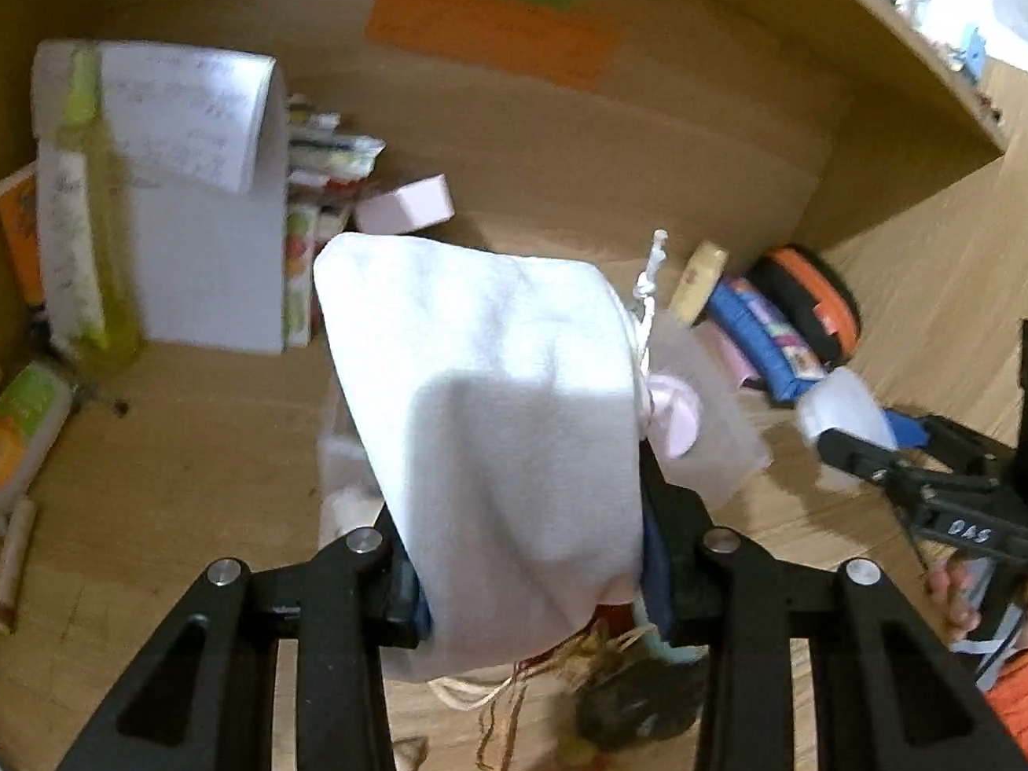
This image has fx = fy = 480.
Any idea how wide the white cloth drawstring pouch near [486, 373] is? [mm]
51 millimeters

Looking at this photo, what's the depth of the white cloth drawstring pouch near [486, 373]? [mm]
85 millimeters

